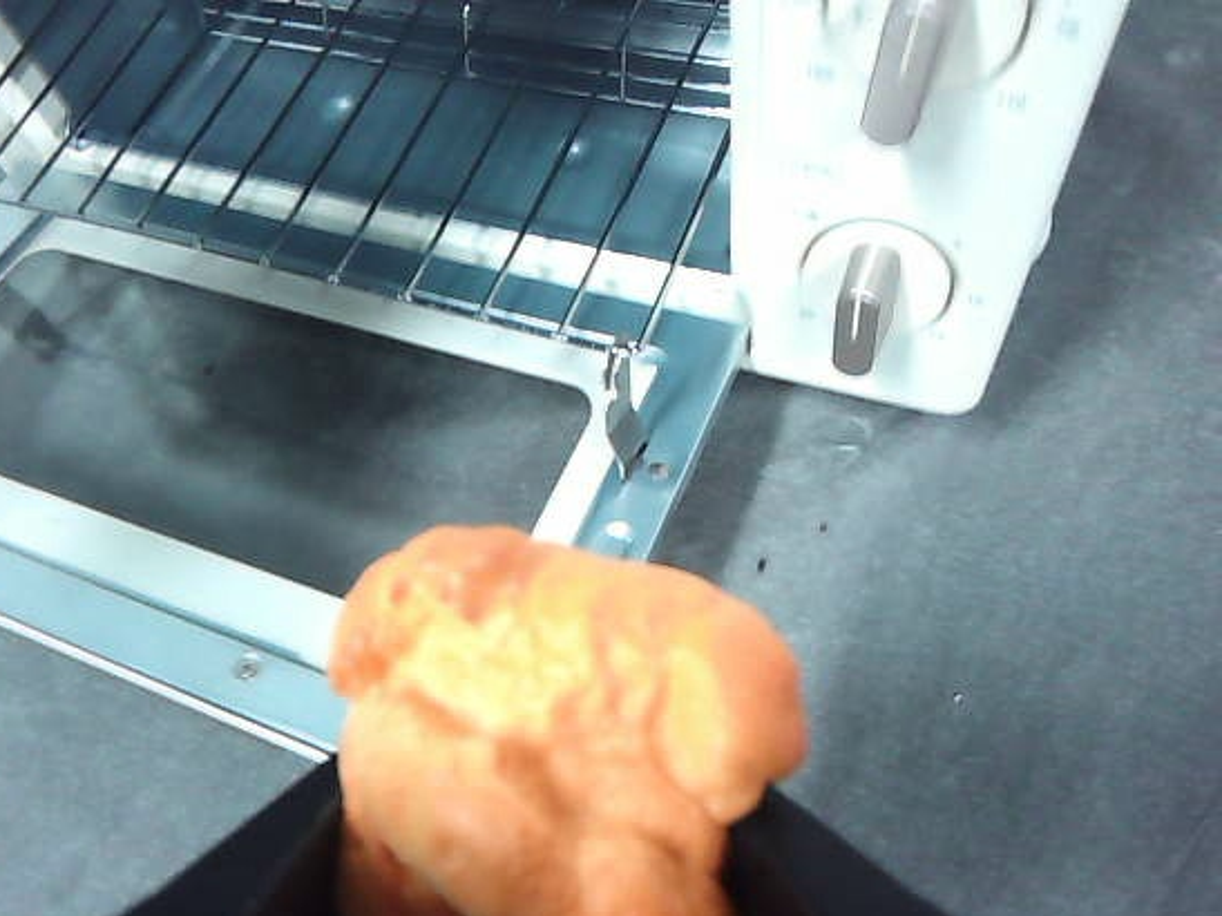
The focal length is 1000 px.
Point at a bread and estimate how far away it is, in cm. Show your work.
Location: (564, 758)
Edge pixels: (343, 795), (747, 813)
Apparent span = √((747 − 343)² + (813 − 795)²) = 404 px
Real span ≈ 4.1 cm
Distance from the camera = focal length × real span ÷ apparent span = 1000 × 4.1 ÷ 404 = 10.1 cm
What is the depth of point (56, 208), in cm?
40.7
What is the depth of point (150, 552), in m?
0.346
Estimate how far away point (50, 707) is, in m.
0.329
